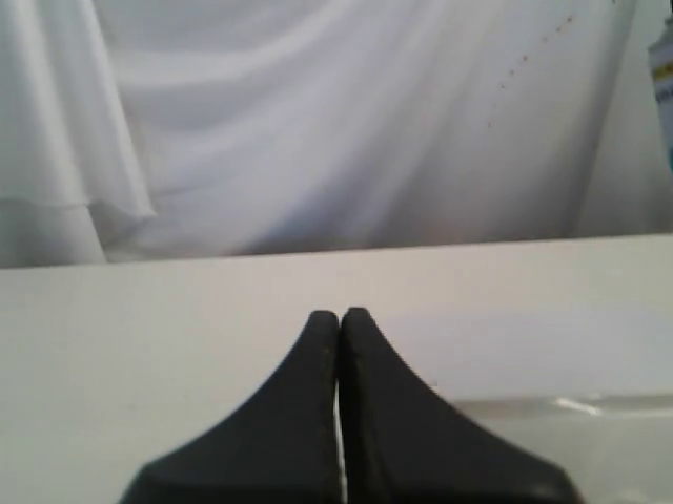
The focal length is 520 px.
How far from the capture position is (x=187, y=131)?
0.85 metres

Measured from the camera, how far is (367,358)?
0.09 meters

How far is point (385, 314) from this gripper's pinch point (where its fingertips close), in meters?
0.45

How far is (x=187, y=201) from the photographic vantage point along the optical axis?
891 mm

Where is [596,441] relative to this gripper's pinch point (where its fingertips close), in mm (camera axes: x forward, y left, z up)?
(263, -190, -124)

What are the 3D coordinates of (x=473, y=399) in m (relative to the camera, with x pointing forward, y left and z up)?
(0.425, -0.113, -0.140)

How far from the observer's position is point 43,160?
2.576ft

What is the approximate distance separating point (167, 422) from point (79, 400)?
0.311 feet

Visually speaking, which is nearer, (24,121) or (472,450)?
(472,450)

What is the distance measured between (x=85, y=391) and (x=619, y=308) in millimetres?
538

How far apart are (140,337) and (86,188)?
395 millimetres

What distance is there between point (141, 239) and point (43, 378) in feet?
1.47

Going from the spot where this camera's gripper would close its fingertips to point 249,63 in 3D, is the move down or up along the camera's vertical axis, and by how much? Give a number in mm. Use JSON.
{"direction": "up", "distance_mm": 292}

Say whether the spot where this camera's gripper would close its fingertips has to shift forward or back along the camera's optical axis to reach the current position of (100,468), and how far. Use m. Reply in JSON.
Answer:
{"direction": "forward", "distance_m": 0.267}

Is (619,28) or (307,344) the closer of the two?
(307,344)

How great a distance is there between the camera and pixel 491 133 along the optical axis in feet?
2.87

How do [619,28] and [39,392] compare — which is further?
[619,28]

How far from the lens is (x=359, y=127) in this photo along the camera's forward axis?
2.773ft

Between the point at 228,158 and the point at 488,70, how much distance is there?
17.60 inches

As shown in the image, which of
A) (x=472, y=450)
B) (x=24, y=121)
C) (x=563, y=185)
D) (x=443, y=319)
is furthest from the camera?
(x=563, y=185)

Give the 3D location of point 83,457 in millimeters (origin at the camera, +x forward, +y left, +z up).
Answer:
(398, 191, -175)

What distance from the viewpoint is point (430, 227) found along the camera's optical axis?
934 mm

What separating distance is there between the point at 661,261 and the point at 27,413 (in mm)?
714

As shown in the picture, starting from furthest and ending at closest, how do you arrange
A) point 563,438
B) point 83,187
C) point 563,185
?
point 563,185 > point 83,187 > point 563,438

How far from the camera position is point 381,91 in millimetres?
828

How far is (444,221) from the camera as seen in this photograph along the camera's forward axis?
36.61 inches

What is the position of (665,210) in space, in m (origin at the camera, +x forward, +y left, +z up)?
(0.863, -0.545, 0.030)
